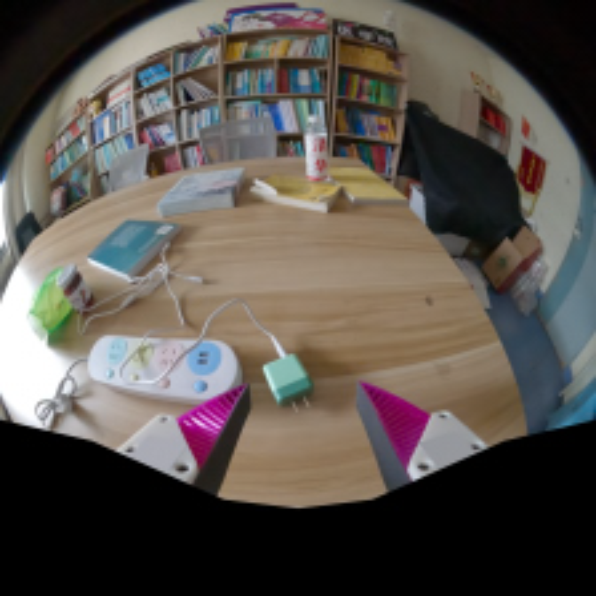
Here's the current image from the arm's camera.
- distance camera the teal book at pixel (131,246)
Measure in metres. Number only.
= 0.405
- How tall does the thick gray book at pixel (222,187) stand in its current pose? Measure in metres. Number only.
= 0.046
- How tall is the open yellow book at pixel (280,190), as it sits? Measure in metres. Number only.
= 0.039
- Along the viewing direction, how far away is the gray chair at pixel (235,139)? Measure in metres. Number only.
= 1.144
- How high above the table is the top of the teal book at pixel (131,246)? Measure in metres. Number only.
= 0.021
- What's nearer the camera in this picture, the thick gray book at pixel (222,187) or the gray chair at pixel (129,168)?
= thick gray book
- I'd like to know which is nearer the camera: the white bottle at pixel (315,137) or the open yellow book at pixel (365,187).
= white bottle
